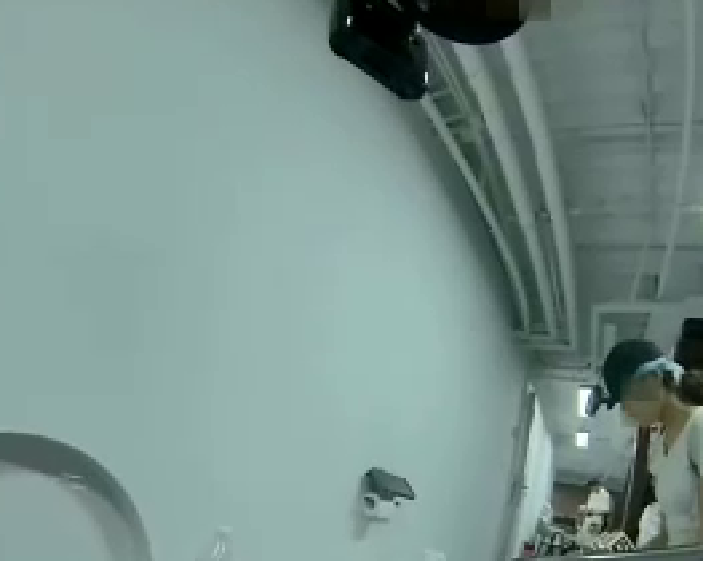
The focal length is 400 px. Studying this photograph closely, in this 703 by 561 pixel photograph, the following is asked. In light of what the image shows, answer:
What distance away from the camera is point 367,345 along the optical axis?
1.34 metres

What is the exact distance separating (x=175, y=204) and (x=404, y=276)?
3.319 feet

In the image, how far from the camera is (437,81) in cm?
179.1

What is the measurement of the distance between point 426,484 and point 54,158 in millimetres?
1781

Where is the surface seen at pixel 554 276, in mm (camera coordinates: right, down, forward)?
(1345, -84, 2695)

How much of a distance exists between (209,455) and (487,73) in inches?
64.14

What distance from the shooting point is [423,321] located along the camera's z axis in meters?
1.75

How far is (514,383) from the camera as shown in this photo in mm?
3435

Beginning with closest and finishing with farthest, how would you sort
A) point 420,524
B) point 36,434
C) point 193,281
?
point 36,434 → point 193,281 → point 420,524

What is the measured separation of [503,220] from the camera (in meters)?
2.42

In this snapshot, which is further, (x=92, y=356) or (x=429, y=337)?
(x=429, y=337)

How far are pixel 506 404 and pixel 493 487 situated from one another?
27.26 inches

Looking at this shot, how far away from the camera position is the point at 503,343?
9.999 ft

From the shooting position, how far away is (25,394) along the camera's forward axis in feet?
1.59

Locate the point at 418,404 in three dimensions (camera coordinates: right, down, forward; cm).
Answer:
(28.9, 50.5, 164.7)

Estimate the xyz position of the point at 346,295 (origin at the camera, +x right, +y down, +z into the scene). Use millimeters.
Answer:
(-16, 43, 1268)

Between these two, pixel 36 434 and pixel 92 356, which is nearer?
pixel 36 434

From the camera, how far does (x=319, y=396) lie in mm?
1089

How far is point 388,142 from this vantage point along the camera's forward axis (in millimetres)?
1638

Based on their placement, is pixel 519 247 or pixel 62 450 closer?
pixel 62 450

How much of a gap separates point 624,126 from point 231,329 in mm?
2162

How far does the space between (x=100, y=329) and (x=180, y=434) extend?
0.833 feet

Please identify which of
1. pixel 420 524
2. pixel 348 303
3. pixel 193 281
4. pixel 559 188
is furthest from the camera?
pixel 559 188
